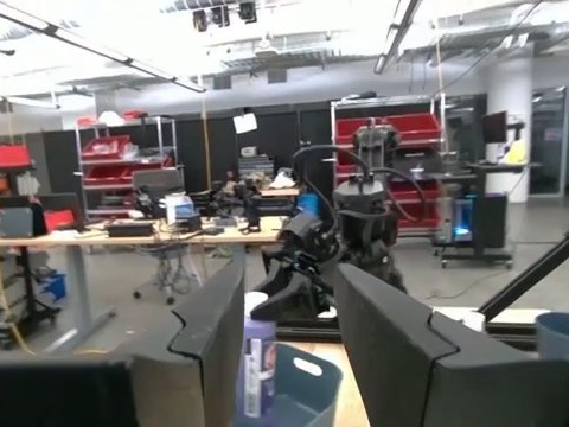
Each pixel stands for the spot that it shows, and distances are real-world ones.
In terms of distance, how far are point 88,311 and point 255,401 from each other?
8.973 feet

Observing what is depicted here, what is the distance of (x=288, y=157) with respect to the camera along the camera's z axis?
4810 millimetres

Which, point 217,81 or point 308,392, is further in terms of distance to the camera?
point 217,81

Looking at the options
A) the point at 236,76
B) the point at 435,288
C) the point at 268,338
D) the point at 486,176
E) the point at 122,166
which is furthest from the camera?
the point at 236,76

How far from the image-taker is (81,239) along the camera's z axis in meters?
2.177

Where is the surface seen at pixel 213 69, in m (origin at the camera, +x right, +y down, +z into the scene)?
(-0.941, -1.911, 5.036)

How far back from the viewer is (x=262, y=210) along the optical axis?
225.6 cm

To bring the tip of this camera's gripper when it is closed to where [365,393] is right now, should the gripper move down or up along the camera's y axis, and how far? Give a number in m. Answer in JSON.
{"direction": "down", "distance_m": 0.020}

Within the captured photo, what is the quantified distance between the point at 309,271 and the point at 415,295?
10.037 ft

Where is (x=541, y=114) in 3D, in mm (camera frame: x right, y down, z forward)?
(3230, -1251, 5055)

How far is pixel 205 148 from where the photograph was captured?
4.852 m

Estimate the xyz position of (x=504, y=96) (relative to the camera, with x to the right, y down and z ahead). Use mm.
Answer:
(2718, -1450, 4941)

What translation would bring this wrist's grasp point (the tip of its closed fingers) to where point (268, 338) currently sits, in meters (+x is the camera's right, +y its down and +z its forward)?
(-0.022, 0.128, 0.343)

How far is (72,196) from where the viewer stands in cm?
259.6

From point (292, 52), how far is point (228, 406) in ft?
17.359

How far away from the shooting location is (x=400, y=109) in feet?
15.583

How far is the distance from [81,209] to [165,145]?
2410mm

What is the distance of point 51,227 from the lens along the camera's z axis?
2.381 metres

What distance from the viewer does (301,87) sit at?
5108mm

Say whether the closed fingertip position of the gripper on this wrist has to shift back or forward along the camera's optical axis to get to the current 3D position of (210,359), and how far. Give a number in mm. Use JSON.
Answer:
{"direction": "back", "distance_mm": 45}

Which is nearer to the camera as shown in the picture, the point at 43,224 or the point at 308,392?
the point at 308,392

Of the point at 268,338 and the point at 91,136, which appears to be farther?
the point at 91,136

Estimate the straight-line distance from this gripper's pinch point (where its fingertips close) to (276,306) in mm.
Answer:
359

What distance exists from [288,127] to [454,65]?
2.246m

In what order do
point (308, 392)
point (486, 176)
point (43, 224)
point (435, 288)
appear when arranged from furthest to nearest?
point (486, 176)
point (435, 288)
point (43, 224)
point (308, 392)

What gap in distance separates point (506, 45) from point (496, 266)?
284.6 cm

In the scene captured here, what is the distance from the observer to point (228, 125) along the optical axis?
4849 millimetres
